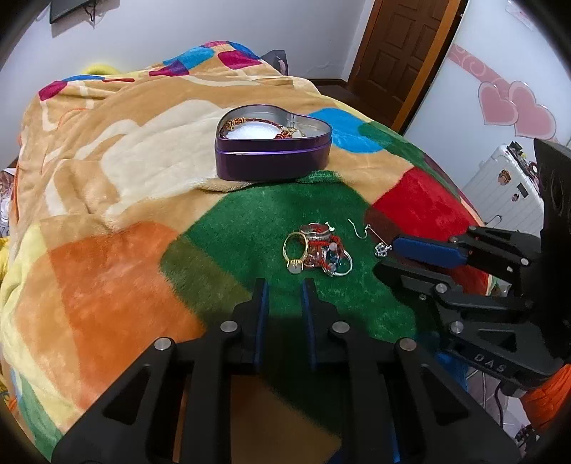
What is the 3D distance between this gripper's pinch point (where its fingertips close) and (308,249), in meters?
0.03

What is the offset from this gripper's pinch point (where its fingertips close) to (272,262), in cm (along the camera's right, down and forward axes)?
(-0.8, -1.5, 0.2)

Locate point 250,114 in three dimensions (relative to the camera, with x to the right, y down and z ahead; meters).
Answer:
(-0.036, -0.118, 0.199)

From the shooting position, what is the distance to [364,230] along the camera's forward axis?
0.509 feet

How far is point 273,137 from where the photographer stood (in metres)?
0.18

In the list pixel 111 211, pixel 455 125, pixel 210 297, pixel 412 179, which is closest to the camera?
pixel 210 297

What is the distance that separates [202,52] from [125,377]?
75.6cm

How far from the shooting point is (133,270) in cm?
10.3

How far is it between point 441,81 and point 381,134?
3.112 feet

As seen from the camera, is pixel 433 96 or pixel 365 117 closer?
pixel 365 117

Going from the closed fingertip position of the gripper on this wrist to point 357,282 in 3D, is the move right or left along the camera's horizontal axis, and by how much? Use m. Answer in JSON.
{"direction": "right", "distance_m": 0.044}

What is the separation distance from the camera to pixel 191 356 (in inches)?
2.57

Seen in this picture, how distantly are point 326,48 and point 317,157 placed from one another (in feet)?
6.46

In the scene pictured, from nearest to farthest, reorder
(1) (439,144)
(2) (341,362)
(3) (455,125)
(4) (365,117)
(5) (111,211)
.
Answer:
(2) (341,362) < (5) (111,211) < (4) (365,117) < (3) (455,125) < (1) (439,144)

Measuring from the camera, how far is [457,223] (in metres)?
0.17

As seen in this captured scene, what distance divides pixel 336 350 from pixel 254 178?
13.2cm

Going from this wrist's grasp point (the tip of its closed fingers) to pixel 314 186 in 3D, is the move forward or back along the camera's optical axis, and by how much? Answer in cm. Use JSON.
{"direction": "forward", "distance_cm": 4.1}

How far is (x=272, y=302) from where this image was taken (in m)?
0.12

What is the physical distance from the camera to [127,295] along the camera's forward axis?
0.09 meters

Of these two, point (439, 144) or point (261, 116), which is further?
point (439, 144)

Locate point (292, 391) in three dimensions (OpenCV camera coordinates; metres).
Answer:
(0.003, 0.076, 0.084)

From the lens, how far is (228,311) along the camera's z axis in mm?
107

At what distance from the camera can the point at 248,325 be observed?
0.272ft

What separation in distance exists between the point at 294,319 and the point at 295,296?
0.01m

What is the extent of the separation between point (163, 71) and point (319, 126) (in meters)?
0.63

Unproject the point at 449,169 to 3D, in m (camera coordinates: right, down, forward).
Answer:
(0.857, -0.316, 0.885)

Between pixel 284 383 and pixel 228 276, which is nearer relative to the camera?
pixel 284 383
